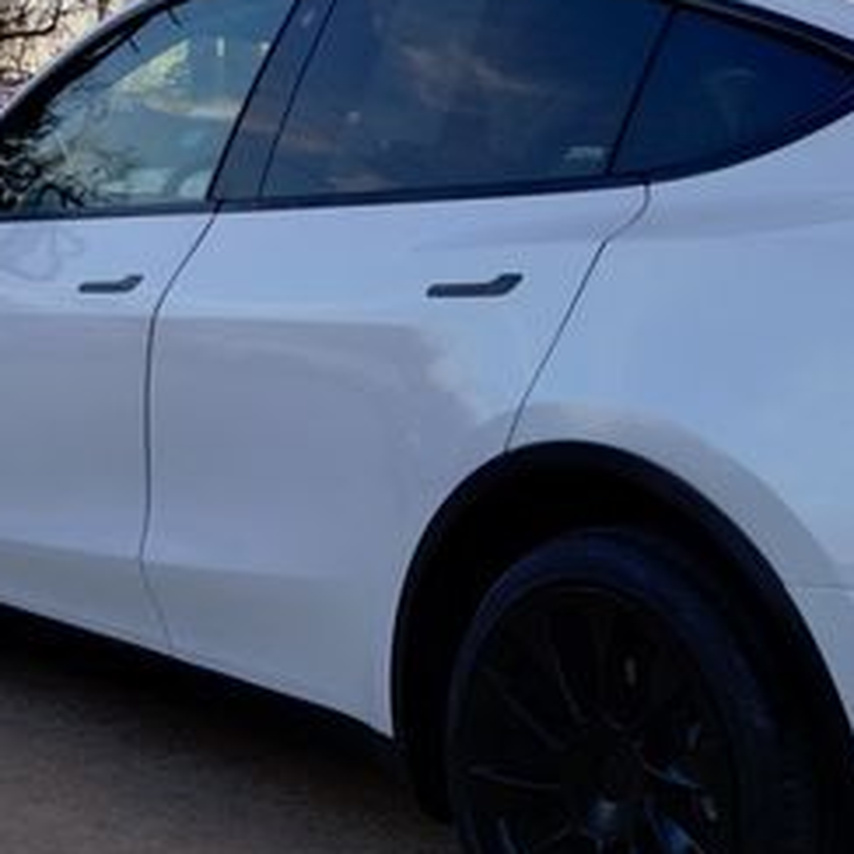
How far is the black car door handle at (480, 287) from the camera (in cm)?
260.5
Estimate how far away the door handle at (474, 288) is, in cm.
260.5
